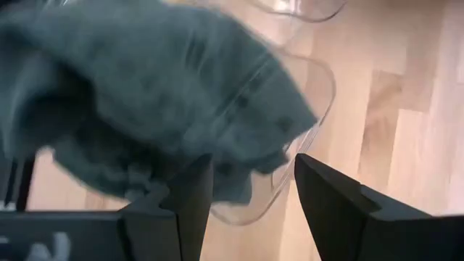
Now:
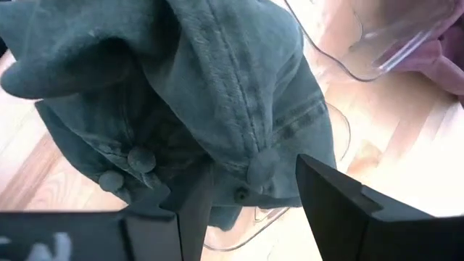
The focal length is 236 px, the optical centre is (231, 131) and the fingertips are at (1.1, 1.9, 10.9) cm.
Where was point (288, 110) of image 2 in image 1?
[235, 84]
